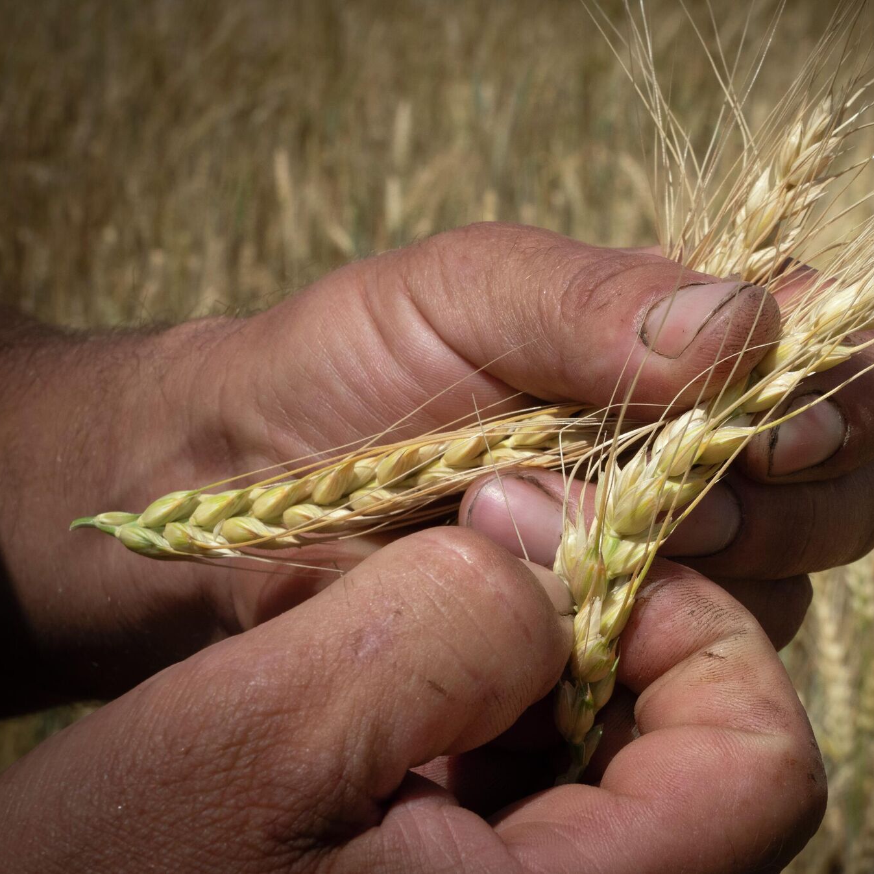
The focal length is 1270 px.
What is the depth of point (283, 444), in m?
0.237
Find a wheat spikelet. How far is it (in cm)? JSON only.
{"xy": [348, 490], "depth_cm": 20.5}
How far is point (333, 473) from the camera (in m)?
0.200
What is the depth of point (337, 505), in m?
0.205
